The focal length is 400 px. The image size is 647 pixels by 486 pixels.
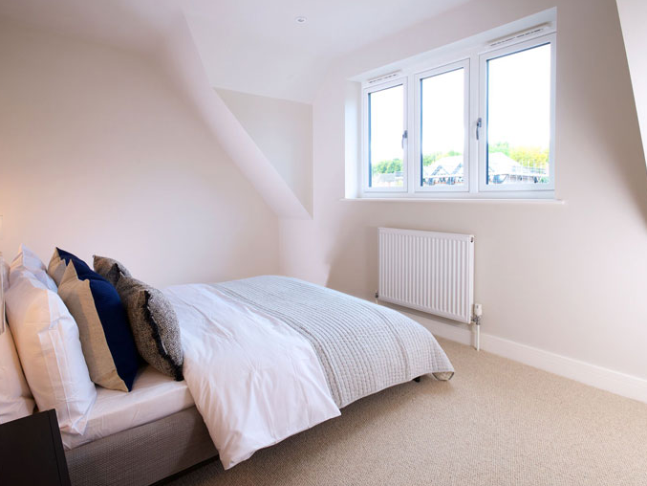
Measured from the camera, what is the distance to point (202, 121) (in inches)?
164

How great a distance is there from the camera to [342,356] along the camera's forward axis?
190 cm

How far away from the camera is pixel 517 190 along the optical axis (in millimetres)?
2839

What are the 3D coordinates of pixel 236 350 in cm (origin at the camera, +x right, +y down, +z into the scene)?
(-37, 45, 169)

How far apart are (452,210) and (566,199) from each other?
2.51 ft

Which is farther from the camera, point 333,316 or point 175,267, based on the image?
point 175,267

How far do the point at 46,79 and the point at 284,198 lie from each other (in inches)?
92.9

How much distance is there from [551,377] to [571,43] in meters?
1.98

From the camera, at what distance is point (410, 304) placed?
3.35 m

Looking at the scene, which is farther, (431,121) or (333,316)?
(431,121)

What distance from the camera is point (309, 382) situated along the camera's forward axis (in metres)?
1.71

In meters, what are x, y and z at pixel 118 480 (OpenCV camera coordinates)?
(-0.69, 0.80, 1.34)

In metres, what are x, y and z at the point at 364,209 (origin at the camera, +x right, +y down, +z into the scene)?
(0.38, -0.32, 3.76)

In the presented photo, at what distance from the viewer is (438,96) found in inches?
130

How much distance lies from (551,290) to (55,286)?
277 centimetres

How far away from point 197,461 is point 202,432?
12 centimetres

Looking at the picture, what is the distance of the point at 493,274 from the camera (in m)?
2.86

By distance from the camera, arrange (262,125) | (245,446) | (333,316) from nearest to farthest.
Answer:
(245,446)
(333,316)
(262,125)

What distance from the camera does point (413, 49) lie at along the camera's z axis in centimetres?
318

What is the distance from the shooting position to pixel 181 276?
4132mm

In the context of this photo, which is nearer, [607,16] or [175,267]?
[607,16]

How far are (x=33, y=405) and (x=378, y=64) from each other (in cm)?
330

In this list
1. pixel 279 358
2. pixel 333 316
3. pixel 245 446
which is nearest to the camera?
pixel 245 446
